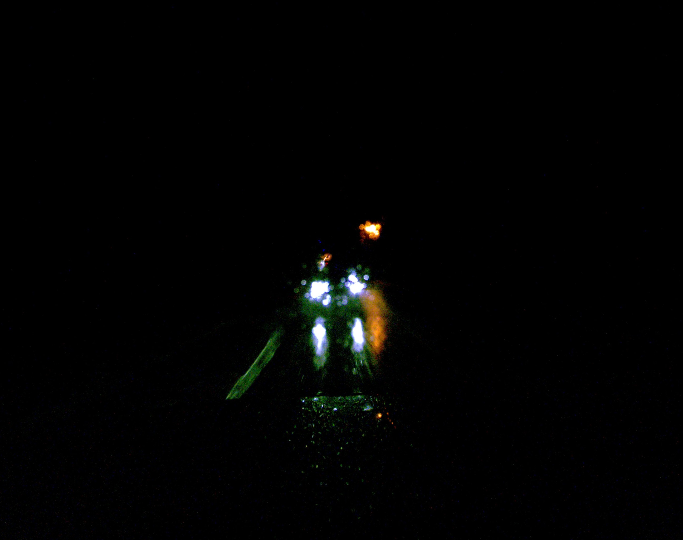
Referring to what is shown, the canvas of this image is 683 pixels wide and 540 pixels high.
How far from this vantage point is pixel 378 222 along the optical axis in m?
31.8

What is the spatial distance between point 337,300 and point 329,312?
0.55 m

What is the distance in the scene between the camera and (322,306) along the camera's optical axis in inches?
356

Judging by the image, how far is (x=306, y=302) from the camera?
1272cm

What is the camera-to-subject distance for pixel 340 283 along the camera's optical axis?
9.90m

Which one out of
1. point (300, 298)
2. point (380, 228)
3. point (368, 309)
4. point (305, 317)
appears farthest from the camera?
point (380, 228)

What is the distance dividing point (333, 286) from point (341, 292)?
0.53 metres

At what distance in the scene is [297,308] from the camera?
10804mm

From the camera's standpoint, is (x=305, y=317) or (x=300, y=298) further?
(x=300, y=298)

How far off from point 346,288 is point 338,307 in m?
0.85

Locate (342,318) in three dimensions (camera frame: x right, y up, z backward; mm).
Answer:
(-21, -1792, -9431)

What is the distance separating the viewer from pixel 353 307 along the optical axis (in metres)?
9.14

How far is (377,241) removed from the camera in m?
29.2

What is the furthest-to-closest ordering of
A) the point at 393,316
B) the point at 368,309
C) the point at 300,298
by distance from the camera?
the point at 300,298 > the point at 368,309 > the point at 393,316

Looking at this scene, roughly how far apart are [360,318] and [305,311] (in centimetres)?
277

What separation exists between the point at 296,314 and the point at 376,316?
10.4 feet

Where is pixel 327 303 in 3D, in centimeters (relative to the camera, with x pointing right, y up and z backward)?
(-58, -113, -898)

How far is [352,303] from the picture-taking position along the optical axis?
29.9 ft

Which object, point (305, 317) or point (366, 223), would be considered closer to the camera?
point (305, 317)

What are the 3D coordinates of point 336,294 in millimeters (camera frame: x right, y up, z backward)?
(-238, -822, -9026)

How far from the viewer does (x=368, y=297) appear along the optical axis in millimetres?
13550

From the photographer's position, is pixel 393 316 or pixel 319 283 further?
pixel 319 283

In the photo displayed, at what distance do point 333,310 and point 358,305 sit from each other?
184 cm
